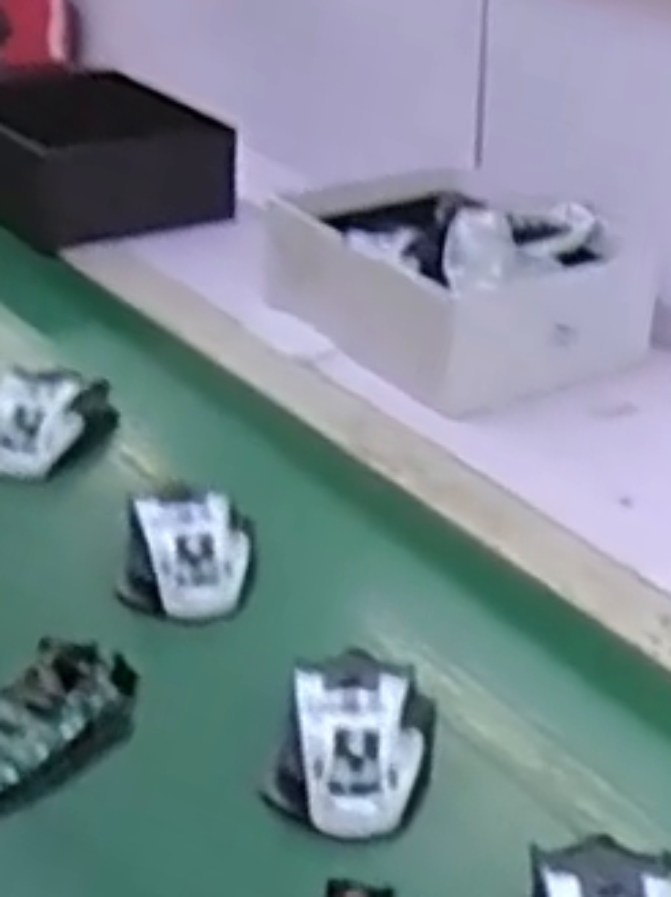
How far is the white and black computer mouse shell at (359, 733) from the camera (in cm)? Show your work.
Endpoints: (379, 657), (332, 839)
Physical size: about 8.6 cm
Size in pixels = sqrt((379 - 332)^2 + (839 - 657)^2) = 188 px
Focal length: about 1600 px
Depth = focal length * physical size / size in pixels = 1600 * 8.6 / 188 = 73.2 cm
